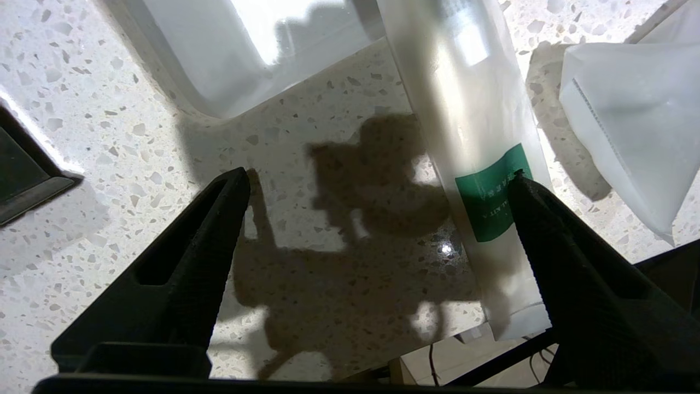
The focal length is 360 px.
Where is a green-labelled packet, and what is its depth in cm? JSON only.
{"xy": [480, 163], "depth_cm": 12.2}
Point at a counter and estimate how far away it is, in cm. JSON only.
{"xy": [82, 110], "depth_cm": 12.6}
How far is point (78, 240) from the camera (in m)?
0.14
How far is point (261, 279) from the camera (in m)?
0.15
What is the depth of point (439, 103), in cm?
11.7
